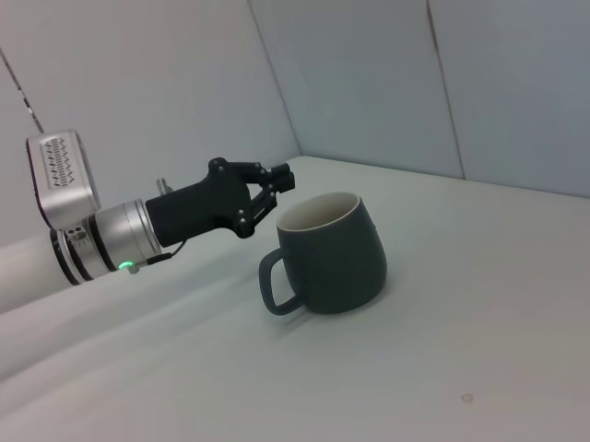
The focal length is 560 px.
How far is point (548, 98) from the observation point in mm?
536

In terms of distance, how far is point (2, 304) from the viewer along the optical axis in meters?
0.48

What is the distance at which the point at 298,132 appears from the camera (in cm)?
98.0

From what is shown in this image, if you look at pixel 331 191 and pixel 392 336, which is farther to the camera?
pixel 331 191

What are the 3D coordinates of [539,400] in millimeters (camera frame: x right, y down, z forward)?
(147, 110, 347)

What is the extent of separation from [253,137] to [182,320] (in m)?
0.47

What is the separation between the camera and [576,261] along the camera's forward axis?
18.31 inches

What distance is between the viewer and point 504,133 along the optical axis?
23.52 inches

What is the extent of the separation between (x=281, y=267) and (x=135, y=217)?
0.19 meters

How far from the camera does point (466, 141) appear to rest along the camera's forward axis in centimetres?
65.1

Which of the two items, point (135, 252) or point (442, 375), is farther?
point (135, 252)

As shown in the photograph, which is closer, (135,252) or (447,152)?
(135,252)

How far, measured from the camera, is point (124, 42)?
833 millimetres

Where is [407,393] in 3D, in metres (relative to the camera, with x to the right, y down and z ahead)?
(0.073, 0.118, 0.386)

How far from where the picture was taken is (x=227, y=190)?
0.51 m

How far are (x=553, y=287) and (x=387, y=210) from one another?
25.9 centimetres

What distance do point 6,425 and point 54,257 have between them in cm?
16.5

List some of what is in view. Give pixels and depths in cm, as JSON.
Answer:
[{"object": "cup", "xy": [330, 253], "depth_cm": 47.7}]
